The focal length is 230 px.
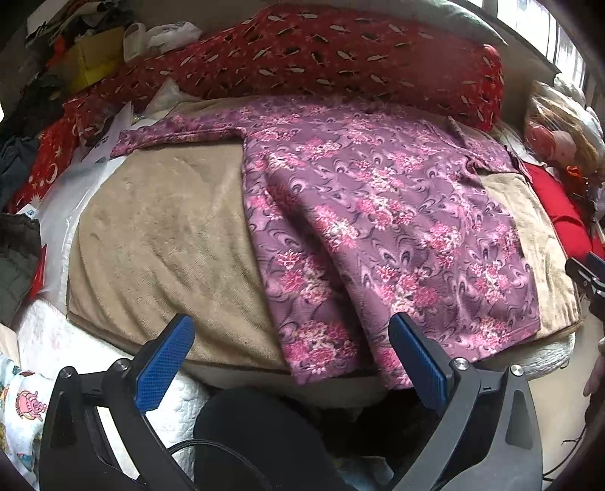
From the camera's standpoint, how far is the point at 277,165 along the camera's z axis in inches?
11.30

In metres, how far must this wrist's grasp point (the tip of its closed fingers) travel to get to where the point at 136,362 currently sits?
0.088

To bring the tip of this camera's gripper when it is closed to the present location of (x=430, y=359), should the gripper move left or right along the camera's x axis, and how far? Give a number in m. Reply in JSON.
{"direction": "right", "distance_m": 0.051}

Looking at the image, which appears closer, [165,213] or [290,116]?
[165,213]

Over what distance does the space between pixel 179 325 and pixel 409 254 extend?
0.725 feet

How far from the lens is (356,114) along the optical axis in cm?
43.3

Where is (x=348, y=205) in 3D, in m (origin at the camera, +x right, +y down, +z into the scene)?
(0.062, -0.047, 0.254)

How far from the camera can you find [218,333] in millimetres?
209

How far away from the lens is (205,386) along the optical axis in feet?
0.763

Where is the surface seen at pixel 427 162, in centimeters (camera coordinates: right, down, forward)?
(22.2, -13.9, 31.8)

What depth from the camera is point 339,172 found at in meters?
0.294

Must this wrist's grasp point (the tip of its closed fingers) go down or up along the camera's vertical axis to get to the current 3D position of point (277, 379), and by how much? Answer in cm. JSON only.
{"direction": "down", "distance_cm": 10.1}

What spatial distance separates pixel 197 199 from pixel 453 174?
39.5cm

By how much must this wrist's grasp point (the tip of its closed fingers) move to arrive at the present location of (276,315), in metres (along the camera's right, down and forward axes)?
(-0.014, 0.027, 0.076)

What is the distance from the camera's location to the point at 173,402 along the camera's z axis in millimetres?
193

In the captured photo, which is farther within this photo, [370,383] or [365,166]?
[365,166]

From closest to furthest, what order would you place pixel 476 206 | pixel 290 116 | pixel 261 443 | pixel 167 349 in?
pixel 167 349 → pixel 261 443 → pixel 476 206 → pixel 290 116

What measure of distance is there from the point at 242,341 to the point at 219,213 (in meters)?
0.148

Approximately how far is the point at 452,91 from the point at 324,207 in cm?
63.2

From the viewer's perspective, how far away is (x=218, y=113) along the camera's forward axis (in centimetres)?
44.9

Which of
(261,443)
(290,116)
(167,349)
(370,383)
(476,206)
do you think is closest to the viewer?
(167,349)

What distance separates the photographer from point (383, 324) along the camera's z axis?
0.591ft

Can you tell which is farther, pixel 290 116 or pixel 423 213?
pixel 290 116

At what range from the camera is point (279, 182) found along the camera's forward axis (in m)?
0.270

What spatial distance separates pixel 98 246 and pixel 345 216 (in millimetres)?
338

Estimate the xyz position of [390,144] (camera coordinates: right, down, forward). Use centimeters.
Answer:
(17.1, -17.9, 35.2)

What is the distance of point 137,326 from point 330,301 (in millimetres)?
214
